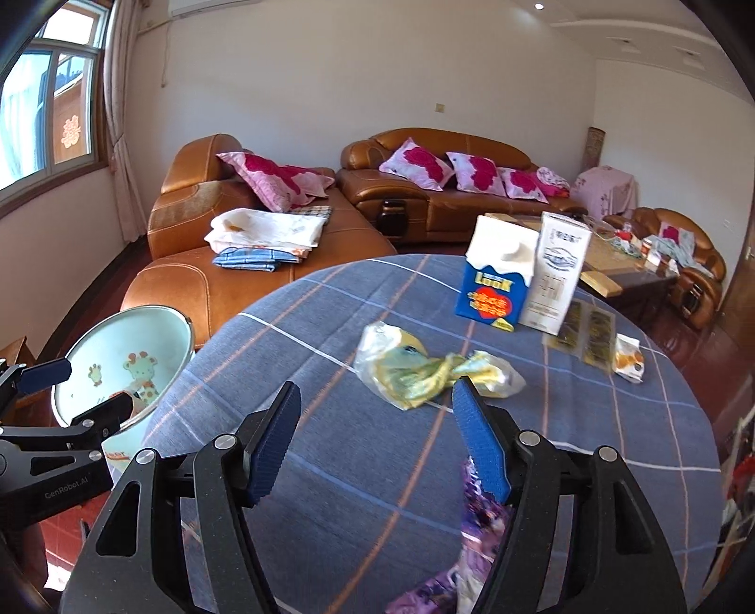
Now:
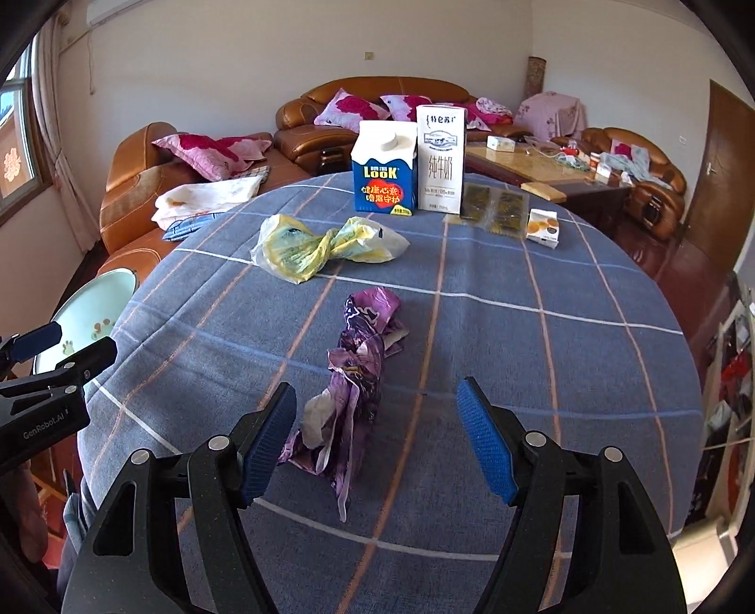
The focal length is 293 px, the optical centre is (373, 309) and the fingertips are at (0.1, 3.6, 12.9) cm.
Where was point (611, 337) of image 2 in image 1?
[669, 483]
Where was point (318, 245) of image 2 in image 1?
[436, 373]
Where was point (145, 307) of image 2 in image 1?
[209, 391]
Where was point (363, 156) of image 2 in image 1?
[480, 260]
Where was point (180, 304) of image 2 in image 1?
[257, 403]
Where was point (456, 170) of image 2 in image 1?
[566, 293]
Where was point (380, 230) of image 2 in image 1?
[510, 376]
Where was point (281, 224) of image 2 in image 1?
[400, 342]
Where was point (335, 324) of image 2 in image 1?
[450, 471]
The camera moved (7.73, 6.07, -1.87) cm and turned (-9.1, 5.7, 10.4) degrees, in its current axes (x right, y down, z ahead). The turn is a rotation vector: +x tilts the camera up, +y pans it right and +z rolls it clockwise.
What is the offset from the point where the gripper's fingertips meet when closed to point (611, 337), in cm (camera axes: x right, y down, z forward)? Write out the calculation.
In image 1: (669, 483)
Lens distortion: too large to triangulate
Depth ≈ 17.8 cm
Right of the camera ≈ 19.3 cm
Down from the camera ≈ 2.2 cm
Offset = (right, down, depth) − fingertips = (19.3, 2.2, 17.8) − (0.1, 3.6, 12.9) = (19.2, -1.4, 4.9) cm
Between the fingers? no
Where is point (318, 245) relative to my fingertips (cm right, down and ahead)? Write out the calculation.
In image 1: (436, 373)
Lens distortion: small
Without the rotation = (436, 373) rotated by (9.1, -5.7, -10.4) degrees = (411, 316)
Disparity in x = 411 − 318 = 93 px
Pixels from centre = 411 − 373 = 38 px
Depth = (focal length × move right − pixels from centre × move ahead) / disparity = (293 × 7.73 − 38 × (-1.87)) / 93 = (2264.89 − (-71.06)) / 93 = 2335.95 / 93 = 25.1 cm
Right of the camera ≈ -4.8 cm
Down from the camera ≈ -5.7 cm
Offset = (right, down, depth) − fingertips = (-4.8, -5.7, 25.1) − (0.1, 3.6, 12.9) = (-4.9, -9.3, 12.2) cm
Between the fingers? no
